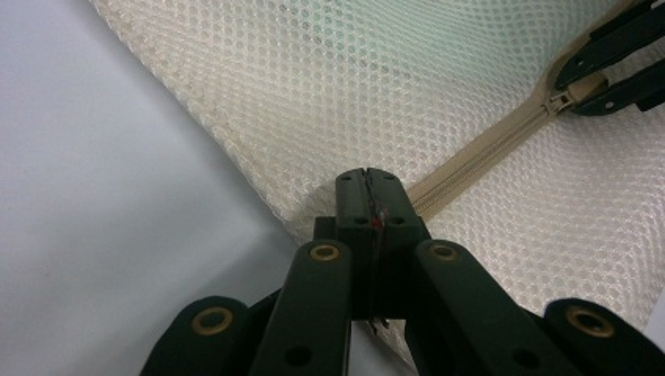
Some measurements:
Q1. Estimate the distance between the camera and the fabric at (314, 201).
A1. about 9.8 cm

Q2. Quick one: depth of the slider at (566, 97)?
A2. about 14.1 cm

Q3. Work out how far the zipper tape at (471, 154) is from the camera's viewpoint.
A3. about 12.2 cm

Q4. Going by depth from the camera, is the spot at pixel (159, 82) the nearer one relative to the spot at pixel (101, 332)? True or false?
A4. false

Q5. Can you tell how far the spot at pixel (36, 41) is from the camera?
A5. about 11.9 cm

Q6. Could you figure out which of the spot at pixel (239, 168) and the spot at pixel (585, 122) is farther away?
A6. the spot at pixel (585, 122)

